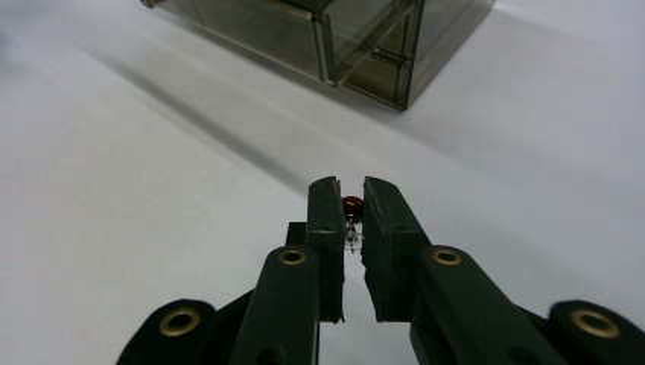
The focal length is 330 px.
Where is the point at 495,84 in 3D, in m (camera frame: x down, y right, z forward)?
(-0.064, 0.112, 0.211)

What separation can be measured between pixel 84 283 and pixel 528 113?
0.865 ft

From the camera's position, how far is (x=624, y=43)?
21.9 centimetres

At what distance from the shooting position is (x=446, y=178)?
7.02 inches

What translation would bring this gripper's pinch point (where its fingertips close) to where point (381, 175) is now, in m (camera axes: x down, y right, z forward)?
(-0.013, 0.024, 0.072)

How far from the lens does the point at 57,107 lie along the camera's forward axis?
0.803 feet

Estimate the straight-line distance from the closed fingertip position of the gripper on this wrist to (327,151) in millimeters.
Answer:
88

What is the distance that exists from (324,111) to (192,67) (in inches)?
4.60

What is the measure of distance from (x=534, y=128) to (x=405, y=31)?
96 mm

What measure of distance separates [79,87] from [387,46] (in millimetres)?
236

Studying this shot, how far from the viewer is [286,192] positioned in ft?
0.604

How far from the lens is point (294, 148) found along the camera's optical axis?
20.0 cm

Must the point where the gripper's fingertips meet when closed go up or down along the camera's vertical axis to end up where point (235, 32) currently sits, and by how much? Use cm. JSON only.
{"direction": "up", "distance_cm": 7.3}

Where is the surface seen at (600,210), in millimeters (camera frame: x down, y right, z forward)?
(13, 136, 160)

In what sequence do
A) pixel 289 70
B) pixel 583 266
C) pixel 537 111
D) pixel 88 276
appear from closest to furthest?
1. pixel 583 266
2. pixel 88 276
3. pixel 537 111
4. pixel 289 70

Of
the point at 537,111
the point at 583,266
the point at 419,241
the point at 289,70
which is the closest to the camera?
the point at 419,241

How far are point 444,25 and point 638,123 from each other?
0.399ft

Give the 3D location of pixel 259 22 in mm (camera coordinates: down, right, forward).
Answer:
(-61, -23, 124)

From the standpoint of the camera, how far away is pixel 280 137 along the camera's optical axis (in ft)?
0.675

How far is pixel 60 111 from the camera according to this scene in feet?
0.792

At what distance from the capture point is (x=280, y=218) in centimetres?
17.6

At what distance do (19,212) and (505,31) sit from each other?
343 mm

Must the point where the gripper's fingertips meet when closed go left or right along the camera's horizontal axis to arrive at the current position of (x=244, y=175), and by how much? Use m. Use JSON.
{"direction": "left", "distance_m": 0.054}

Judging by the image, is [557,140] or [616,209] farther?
[557,140]

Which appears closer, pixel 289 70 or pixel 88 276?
pixel 88 276

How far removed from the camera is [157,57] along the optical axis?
10.42 inches
